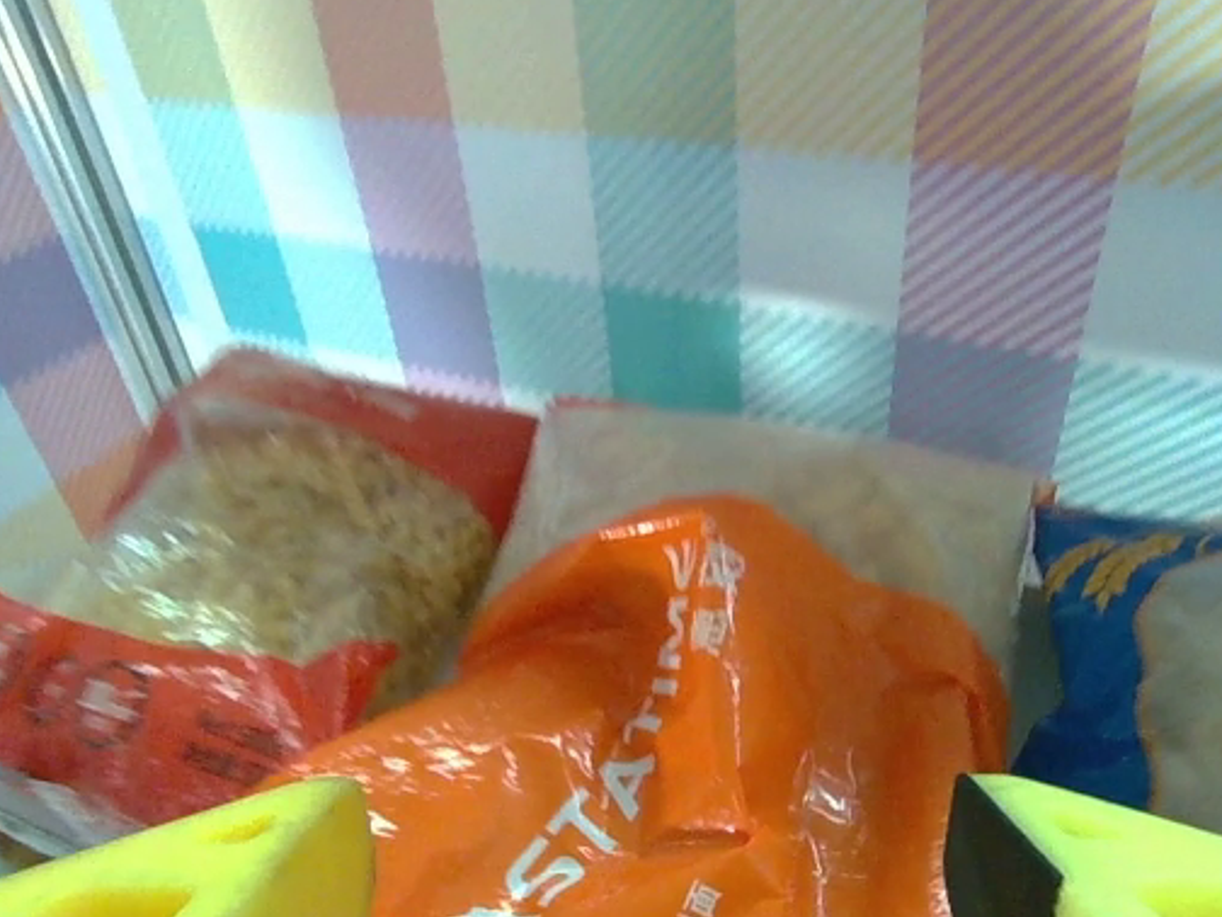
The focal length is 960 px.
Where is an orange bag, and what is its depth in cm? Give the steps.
Position in the image: (660, 823)
Endpoints: (292, 772), (958, 772)
Apparent span = 958 - 292 = 666 px
Physical span ≈ 15.2 cm
Distance = focal length × physical span / apparent span = 960 × 15.2 / 666 = 21.9 cm
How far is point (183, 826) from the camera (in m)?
0.079
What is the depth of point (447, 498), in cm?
32.0
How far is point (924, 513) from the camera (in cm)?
26.9
